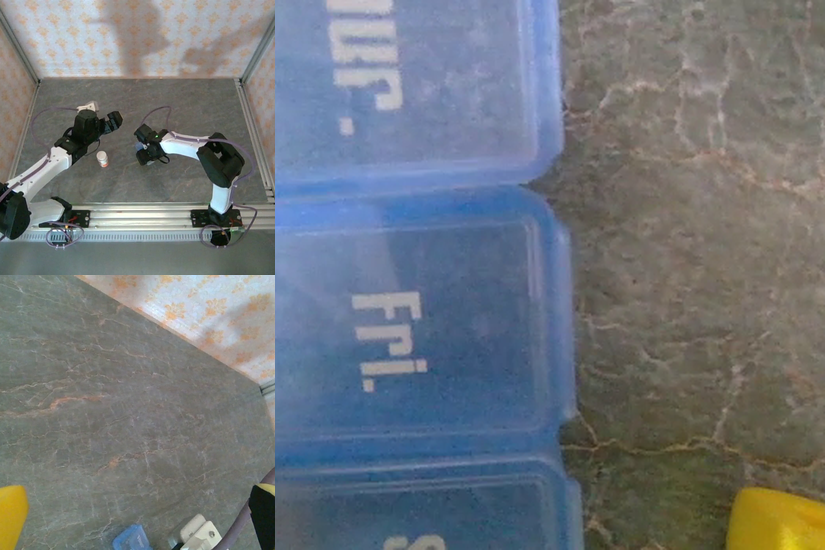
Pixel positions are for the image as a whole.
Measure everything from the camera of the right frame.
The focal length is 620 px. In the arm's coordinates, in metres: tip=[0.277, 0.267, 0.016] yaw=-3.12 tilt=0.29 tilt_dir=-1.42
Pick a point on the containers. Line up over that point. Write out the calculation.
Containers: at (369, 149)
Spot straight below the gripper: (511, 518)
Offset right in the image ≈ -0.014 m
Offset up in the image ≈ 0.053 m
Image right, in the arm's axes = (cos(yaw), sin(yaw)) = (cos(-3.12), sin(-3.12)) = (-1.000, -0.022)
Image up, in the arm's axes = (-sin(yaw), cos(yaw)) = (0.022, -1.000)
Move = offset right × image right + offset up × image up = -0.014 × (-1.000, -0.022) + 0.053 × (0.022, -1.000) = (0.015, -0.053) m
Target = tip + move = (0.277, 0.267) + (0.015, -0.053) = (0.292, 0.214) m
Length of the move = √(0.015² + (-0.053)²) = 0.055 m
Lined up already (within 0.02 m)? 0.055 ≥ 0.02, so no
